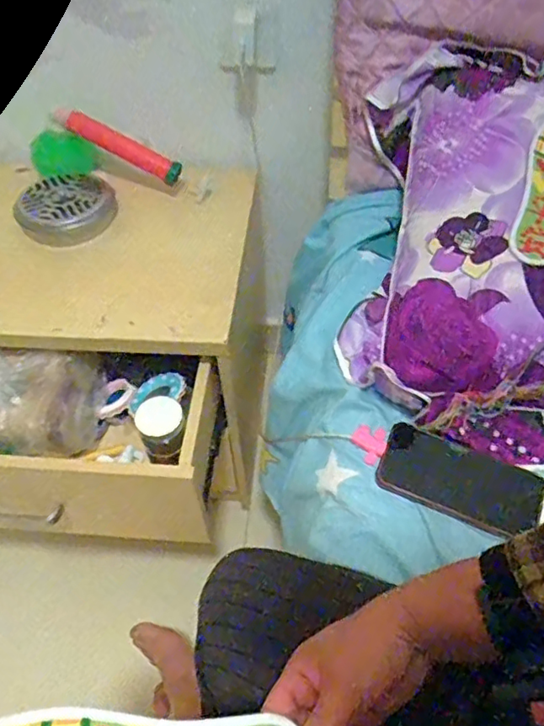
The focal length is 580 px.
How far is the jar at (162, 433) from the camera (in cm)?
71.3
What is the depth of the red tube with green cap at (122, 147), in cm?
91.0
